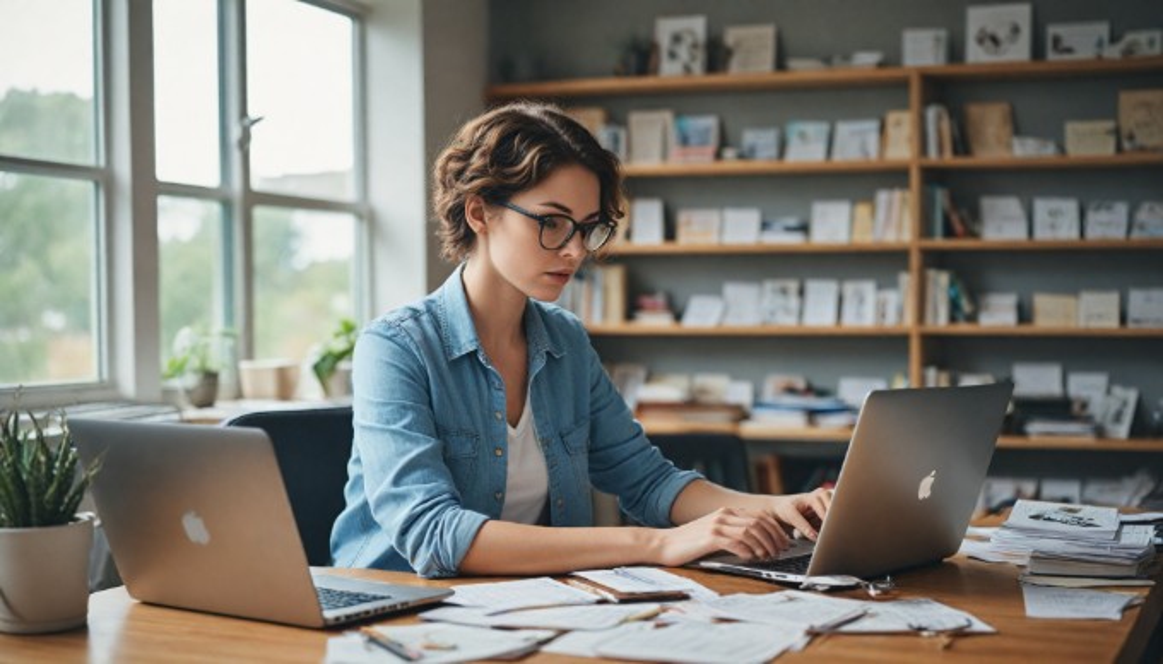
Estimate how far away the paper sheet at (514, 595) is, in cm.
170.6
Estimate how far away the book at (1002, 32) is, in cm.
509.4
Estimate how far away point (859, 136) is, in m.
5.223
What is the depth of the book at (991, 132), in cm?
512.9
